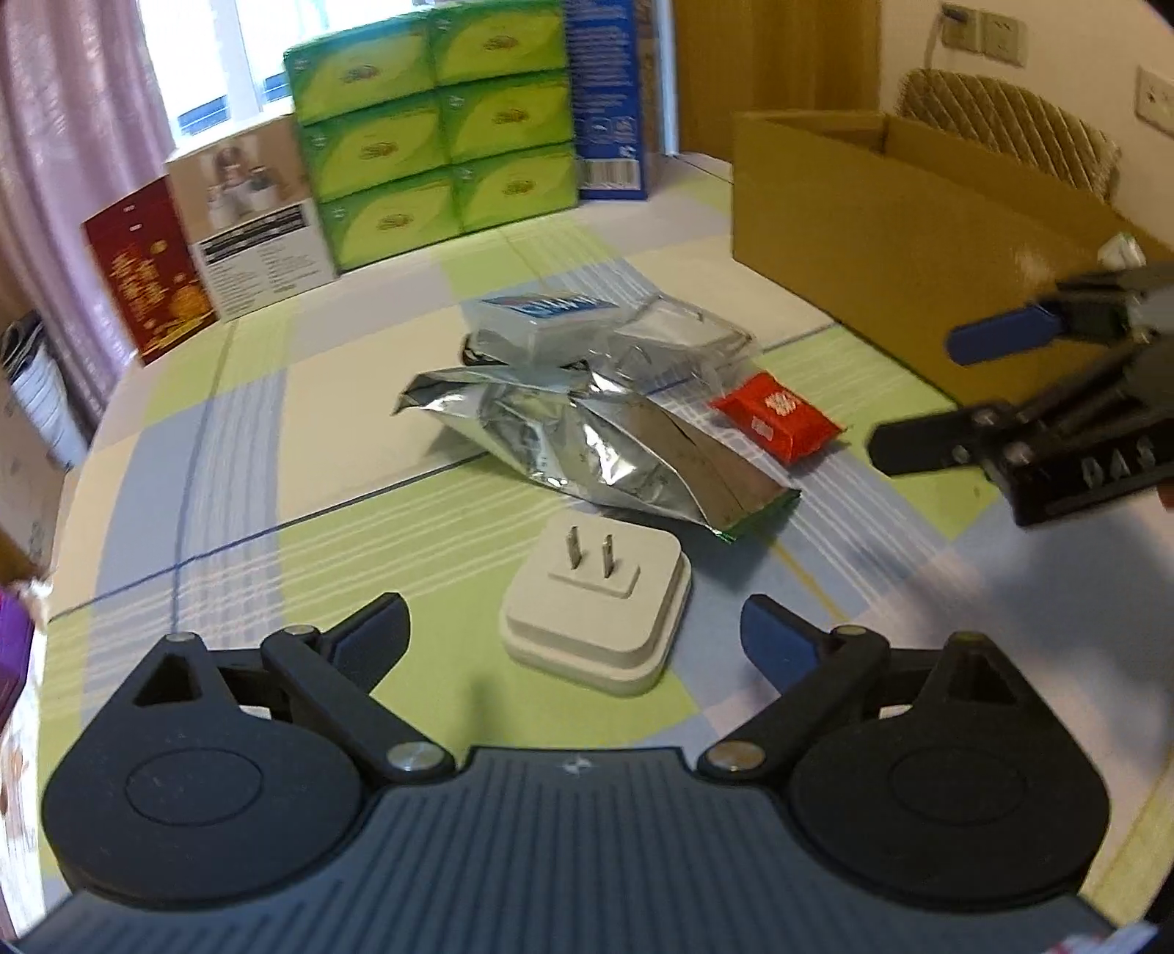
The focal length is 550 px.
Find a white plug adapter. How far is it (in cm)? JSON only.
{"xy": [593, 617], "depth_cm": 18.1}
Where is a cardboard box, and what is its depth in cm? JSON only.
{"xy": [907, 230], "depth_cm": 25.8}
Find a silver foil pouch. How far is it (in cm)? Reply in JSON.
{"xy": [588, 439], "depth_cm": 21.7}
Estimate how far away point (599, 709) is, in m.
0.185
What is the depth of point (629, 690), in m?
0.184
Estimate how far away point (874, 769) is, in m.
0.052
